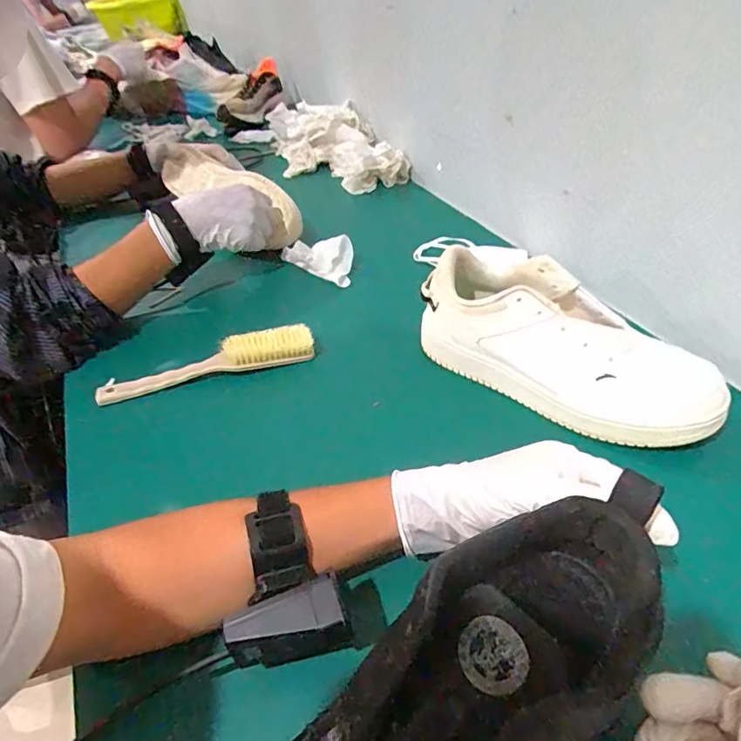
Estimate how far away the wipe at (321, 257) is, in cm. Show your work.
Opposite edges: (280, 257), (353, 257)
Physical size across the view ~ 9.8 cm
Size in pixels = 353 - 280 = 73 px
Focal length ~ 490 px
Depth = focal length * physical size / size in pixels = 490 * 9.8 / 73 = 65.8 cm
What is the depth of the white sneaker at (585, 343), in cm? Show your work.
Opposite edges: (426, 278), (724, 425)
Physical size across the view ~ 30.7 cm
Size in pixels = sqrt((724 - 426)**2 + (425 - 278)**2) = 332 px
Depth = focal length * physical size / size in pixels = 490 * 30.7 / 332 = 45.3 cm
